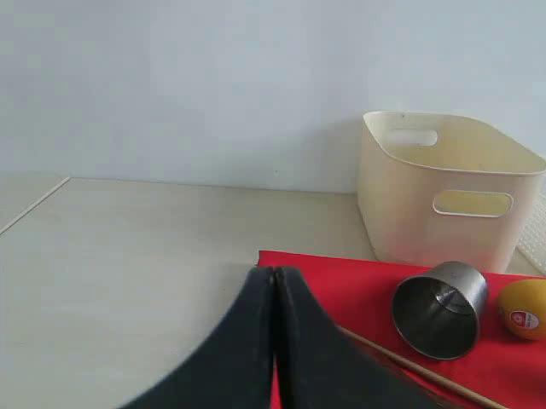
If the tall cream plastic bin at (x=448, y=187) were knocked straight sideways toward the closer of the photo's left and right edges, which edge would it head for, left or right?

right

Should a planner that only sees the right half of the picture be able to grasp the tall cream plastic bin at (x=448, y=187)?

yes

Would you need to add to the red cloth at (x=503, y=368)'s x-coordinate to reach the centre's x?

no

